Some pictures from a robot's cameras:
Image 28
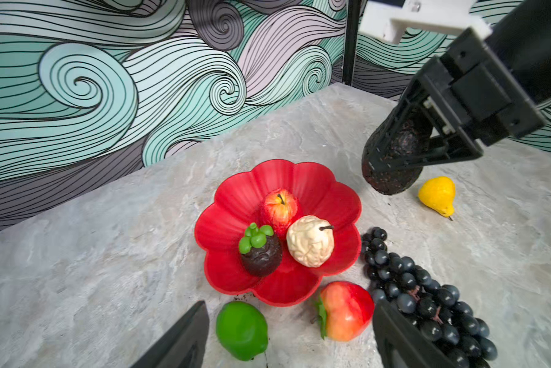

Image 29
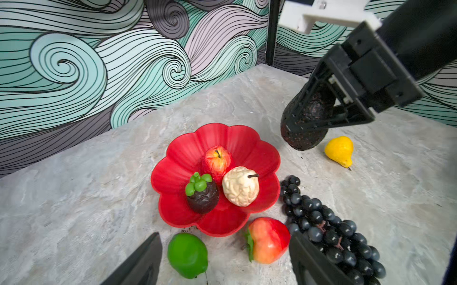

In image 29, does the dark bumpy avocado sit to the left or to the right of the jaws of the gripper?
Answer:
Right
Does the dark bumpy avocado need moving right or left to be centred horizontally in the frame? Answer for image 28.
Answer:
Left
